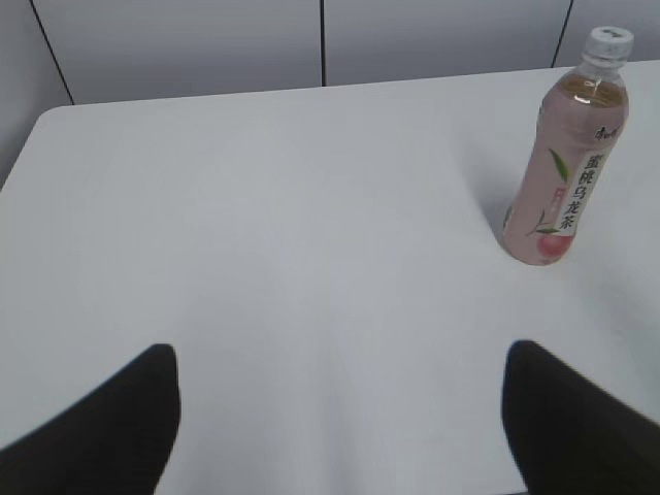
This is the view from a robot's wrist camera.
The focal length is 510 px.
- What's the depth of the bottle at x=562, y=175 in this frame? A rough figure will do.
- About 16 inches
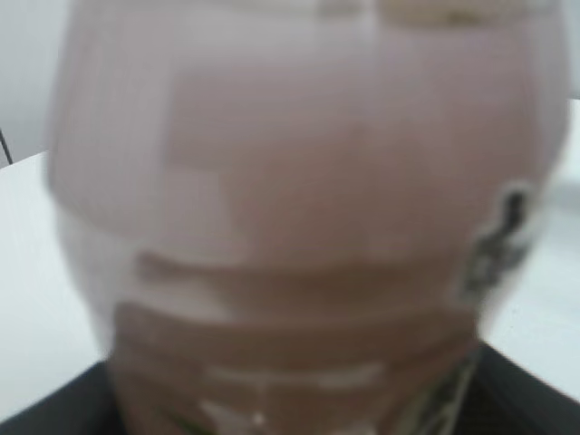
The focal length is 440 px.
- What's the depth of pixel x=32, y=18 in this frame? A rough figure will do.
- About 15 inches
